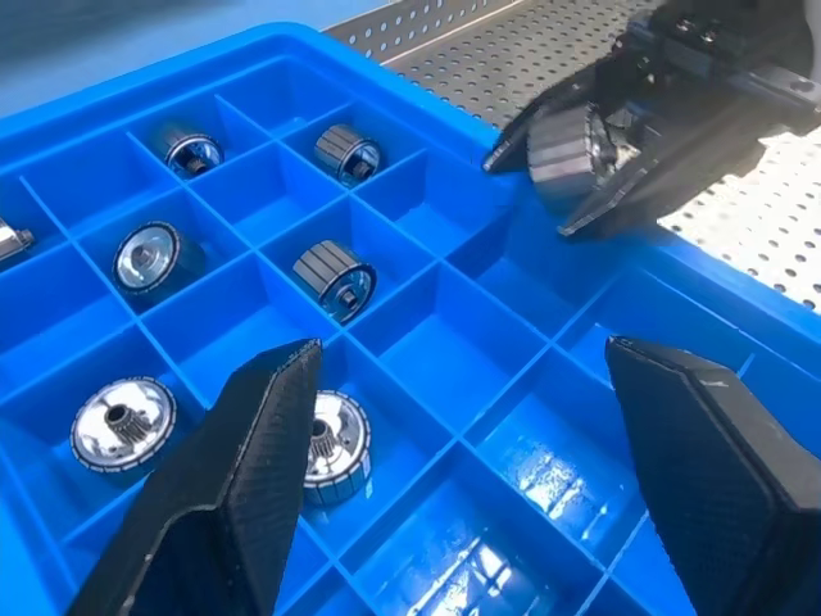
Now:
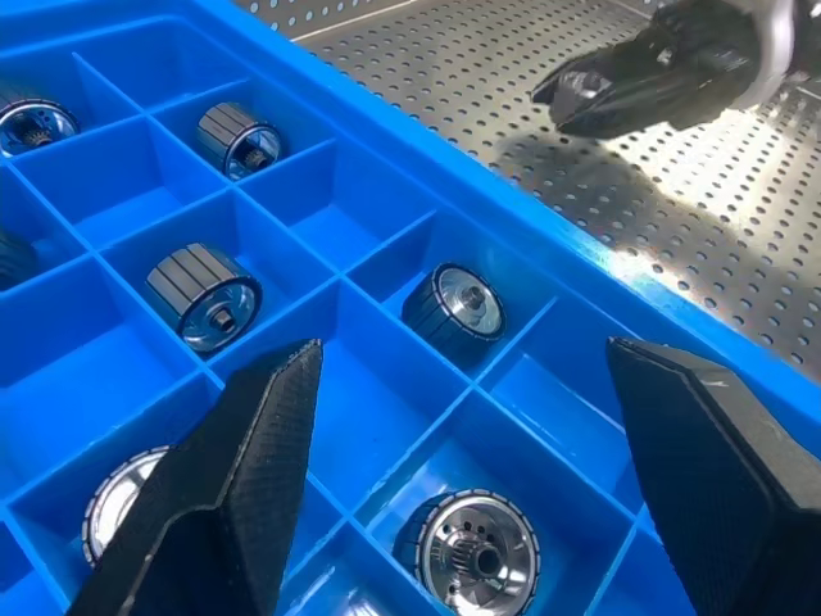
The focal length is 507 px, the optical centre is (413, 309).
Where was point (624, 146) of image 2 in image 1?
hidden
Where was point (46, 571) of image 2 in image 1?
hidden
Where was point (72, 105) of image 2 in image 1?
[216, 136]
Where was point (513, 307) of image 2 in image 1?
[585, 281]
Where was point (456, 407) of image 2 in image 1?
[537, 360]
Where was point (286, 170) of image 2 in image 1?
[389, 177]
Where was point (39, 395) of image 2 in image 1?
[217, 358]
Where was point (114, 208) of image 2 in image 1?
[253, 216]
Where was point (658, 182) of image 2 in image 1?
hidden
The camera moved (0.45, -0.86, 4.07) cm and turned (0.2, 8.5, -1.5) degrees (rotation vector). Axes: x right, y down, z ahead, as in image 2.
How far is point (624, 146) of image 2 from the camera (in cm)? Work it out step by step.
In image 1: hidden, so can't triangulate
Depth by eye ≈ 33.7 cm
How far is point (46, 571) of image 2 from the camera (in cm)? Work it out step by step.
In image 1: hidden, so can't triangulate
Depth by eye ≈ 10.1 cm
